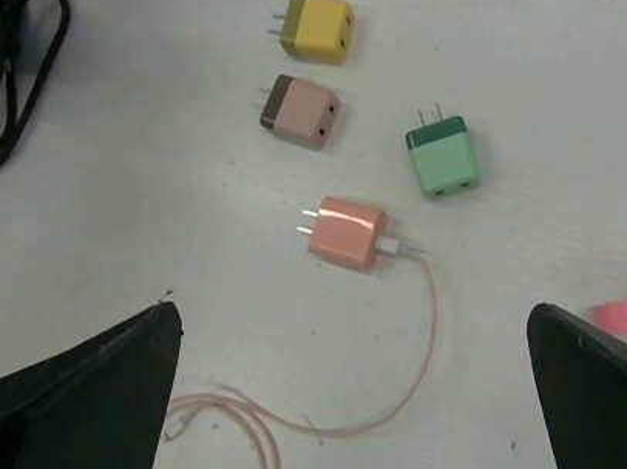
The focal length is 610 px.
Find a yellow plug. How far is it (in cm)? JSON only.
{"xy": [317, 34], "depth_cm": 43.5}
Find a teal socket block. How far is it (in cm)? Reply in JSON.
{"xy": [440, 147], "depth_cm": 40.1}
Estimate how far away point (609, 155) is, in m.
0.399
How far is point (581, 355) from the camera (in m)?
0.115
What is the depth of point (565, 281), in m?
0.395
